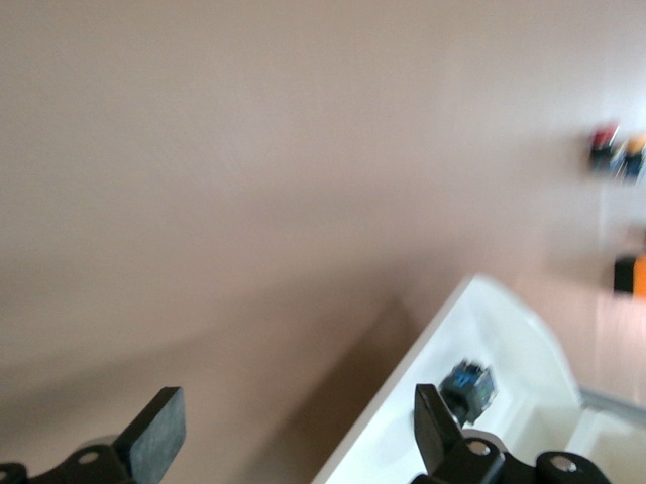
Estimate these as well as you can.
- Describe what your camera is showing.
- My open black gripper is above a smooth brownish surface, with one finger over a white tray holding a small dark object, and a few blurry colourful objects lie off to the right.
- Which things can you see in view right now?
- I can see a white divided tray with a small dark blue and black object in it, a few small colourful objects at the right edge, a smooth brownish surface, and my two black gripper fingers.
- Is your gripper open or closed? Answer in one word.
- Open
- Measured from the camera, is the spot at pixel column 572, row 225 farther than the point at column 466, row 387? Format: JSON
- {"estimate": true}
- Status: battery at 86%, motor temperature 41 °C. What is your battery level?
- My battery is at 86%.
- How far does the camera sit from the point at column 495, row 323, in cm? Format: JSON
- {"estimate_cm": 42.3}
